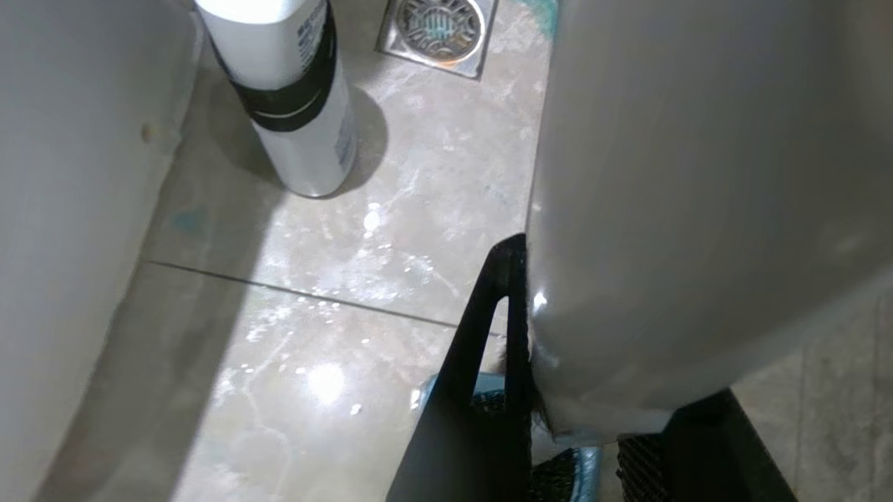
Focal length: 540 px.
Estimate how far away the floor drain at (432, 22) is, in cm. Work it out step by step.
Actual size ≈ 10.0 cm
Edge pixels: (385, 11), (488, 35)
Size in the image = √((488 - 385)² + (35 - 11)²) = 106 px
Depth = focal length · actual size / size in the image = 540 · 10.0 / 106 = 50.9 cm
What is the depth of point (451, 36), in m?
0.516
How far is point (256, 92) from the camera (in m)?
0.293
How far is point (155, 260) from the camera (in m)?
0.421
